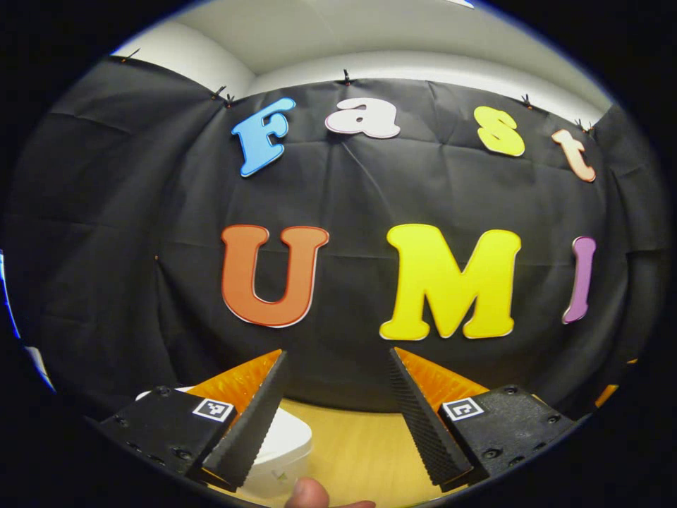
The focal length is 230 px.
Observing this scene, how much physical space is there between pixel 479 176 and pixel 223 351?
0.907 metres

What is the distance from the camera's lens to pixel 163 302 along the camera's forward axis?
56.8cm

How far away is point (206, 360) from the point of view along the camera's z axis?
1.822ft

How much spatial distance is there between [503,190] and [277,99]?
856 mm

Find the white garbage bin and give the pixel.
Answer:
(285,448)

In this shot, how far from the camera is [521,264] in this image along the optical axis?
432mm

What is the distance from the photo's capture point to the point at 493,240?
0.457 meters

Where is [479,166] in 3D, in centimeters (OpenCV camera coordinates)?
(38.8, -28.2, 49.5)

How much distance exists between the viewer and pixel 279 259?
554 millimetres

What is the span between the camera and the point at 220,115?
2.288 ft

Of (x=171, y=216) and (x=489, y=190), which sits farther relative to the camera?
(x=171, y=216)

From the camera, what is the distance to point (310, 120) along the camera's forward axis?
61.3cm

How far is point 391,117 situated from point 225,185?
0.574 metres

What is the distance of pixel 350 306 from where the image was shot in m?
0.505

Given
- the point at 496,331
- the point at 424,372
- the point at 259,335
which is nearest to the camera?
the point at 424,372

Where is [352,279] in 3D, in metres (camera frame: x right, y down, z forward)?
(0.032, 0.065, 0.514)

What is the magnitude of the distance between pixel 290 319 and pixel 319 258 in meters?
0.183
